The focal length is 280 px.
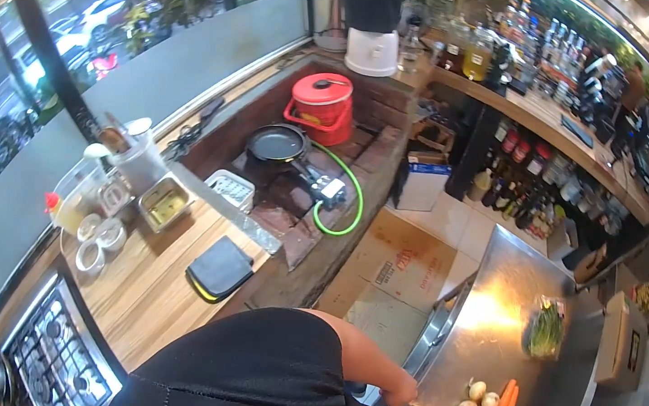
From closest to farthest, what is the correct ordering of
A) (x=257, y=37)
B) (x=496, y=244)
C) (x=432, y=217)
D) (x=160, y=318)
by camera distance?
(x=160, y=318) → (x=496, y=244) → (x=257, y=37) → (x=432, y=217)

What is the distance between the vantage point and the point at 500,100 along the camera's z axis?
1.244m

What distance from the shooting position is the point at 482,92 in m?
1.258

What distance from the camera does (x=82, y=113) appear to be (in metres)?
0.625

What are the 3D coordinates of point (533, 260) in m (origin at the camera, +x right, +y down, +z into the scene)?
(0.840, 0.227, 0.865)

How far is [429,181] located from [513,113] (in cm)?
70.6

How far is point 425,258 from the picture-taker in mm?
1700

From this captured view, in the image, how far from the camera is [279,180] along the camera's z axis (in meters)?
1.196

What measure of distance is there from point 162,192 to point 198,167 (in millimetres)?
339

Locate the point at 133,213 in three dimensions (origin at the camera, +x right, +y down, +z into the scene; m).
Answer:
(-0.608, 0.035, 0.741)

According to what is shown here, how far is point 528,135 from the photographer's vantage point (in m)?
1.404

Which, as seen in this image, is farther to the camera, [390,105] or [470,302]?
[390,105]

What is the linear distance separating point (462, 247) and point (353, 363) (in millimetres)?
1570

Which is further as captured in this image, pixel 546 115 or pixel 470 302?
pixel 546 115

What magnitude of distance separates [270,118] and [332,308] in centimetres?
104.8

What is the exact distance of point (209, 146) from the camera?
1071 mm

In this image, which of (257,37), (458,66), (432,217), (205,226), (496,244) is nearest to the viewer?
(205,226)

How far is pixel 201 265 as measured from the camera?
0.683 metres

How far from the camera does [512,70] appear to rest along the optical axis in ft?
4.259

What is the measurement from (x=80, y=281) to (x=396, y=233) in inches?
67.75

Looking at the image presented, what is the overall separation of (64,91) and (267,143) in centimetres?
83.2

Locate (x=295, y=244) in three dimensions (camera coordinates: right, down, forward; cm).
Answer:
(-10.4, 15.1, 100.4)

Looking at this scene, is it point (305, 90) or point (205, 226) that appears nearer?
point (205, 226)
